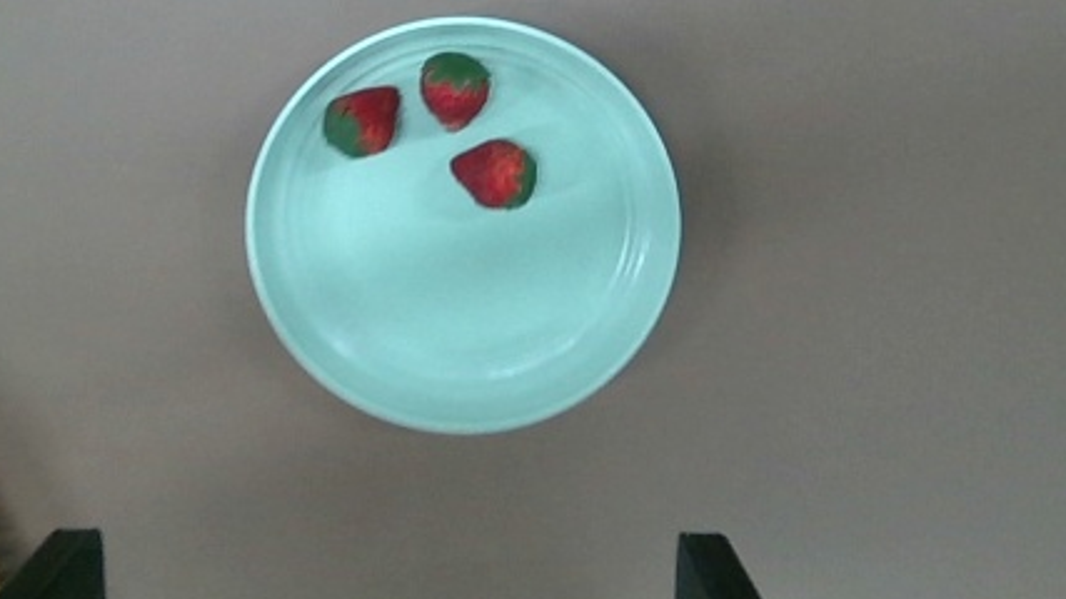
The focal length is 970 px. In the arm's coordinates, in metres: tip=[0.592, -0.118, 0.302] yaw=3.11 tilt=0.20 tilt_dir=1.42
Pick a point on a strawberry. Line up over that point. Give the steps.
Strawberry: at (493, 170)
Spot straight below the gripper: (447, 142)
Error right in the image ≈ 0.020 m
Error up in the image ≈ -0.007 m
Image right, in the arm's axes = (cos(yaw), sin(yaw)) = (cos(3.11), sin(3.11)) = (-1.000, 0.032)
Image up, in the arm's axes = (-sin(yaw), cos(yaw)) = (-0.032, -1.000)
Move = error right × image right + error up × image up = 0.020 × (-1.000, 0.032) + (-0.007) × (-0.032, -1.000) = (-0.020, 0.008) m
Goal = tip + move = (0.592, -0.118) + (-0.020, 0.008) = (0.572, -0.110) m
Length of the move = √((-0.020)² + 0.008²) = 0.022 m
Already lined up (within 0.02 m)? 0.022 ≥ 0.02, so no
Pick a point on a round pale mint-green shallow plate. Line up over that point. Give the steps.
Round pale mint-green shallow plate: at (455, 315)
Spot straight below the gripper: (447, 142)
Error right in the image ≈ 0.003 m
Error up in the image ≈ -0.086 m
Image right, in the arm's axes = (cos(yaw), sin(yaw)) = (cos(3.11), sin(3.11)) = (-1.000, 0.032)
Image up, in the arm's axes = (-sin(yaw), cos(yaw)) = (-0.032, -1.000)
Move = error right × image right + error up × image up = 0.003 × (-1.000, 0.032) + (-0.086) × (-0.032, -1.000) = (0.000, 0.086) m
Goal = tip + move = (0.592, -0.118) + (0.000, 0.086) = (0.592, -0.032) m
Length of the move = √(0.000² + 0.086²) = 0.086 m
Already lined up (within 0.02 m)? 0.086 ≥ 0.02, so no
